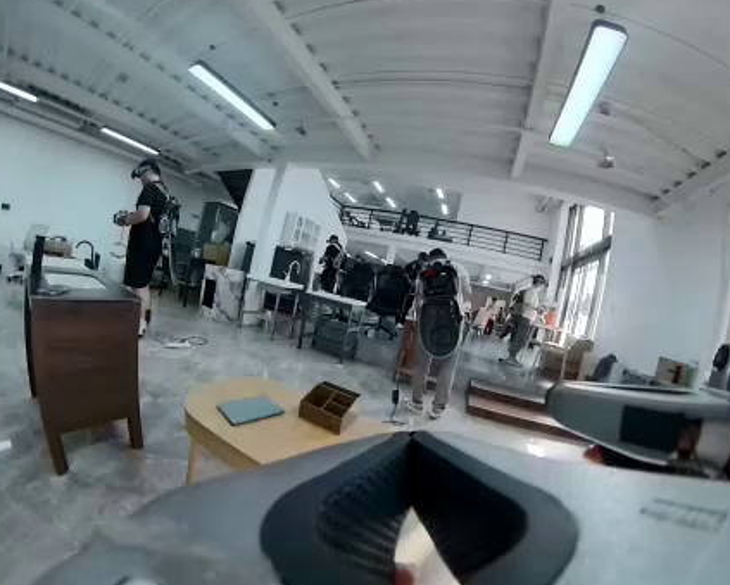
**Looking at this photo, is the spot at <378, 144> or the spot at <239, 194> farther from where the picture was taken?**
spot at <239, 194>

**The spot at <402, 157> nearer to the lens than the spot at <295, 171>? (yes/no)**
yes

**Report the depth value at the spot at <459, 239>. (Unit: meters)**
5.03

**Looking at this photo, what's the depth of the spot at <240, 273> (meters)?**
3.93

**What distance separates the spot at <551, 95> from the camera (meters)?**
1.46

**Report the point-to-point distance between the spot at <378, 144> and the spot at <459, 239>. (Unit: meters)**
2.68

